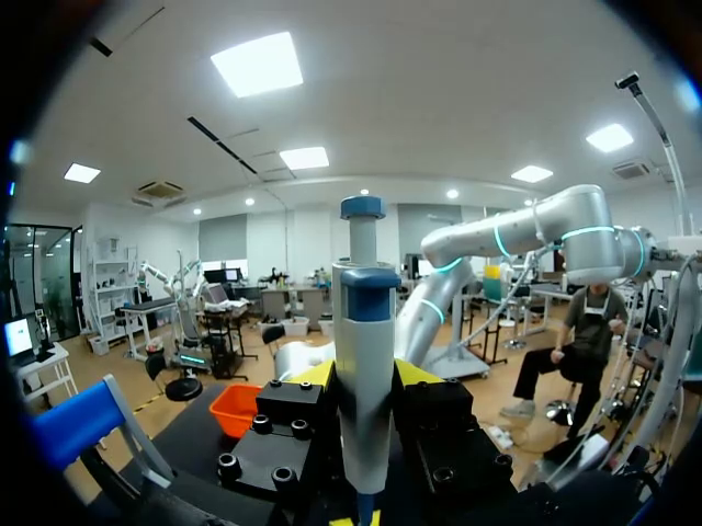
Q: Depth estimate for the surface at column 437, row 208, please. (in m) Leave out the unit.
A: 5.37
Q: How far is the surface at column 344, row 89 to the surface at column 436, row 351, in m? Leave out the unit.
A: 2.86
Q: Along the viewing direction, how far away is the surface at column 307, row 250, in m? Leave out the unit.
A: 5.11
Q: Looking at this photo, is the surface at column 292, row 112 farther from the camera than the surface at column 436, row 351? (yes/no)
A: No
Q: The surface at column 216, row 179 — depth, in m? Leave out the unit.
A: 2.99
Q: From the camera, how far is the surface at column 448, row 158, in m? Leave out the unit.
A: 2.94
Q: Say the depth of the surface at column 344, row 89. (in m) Leave out the unit.
A: 1.52
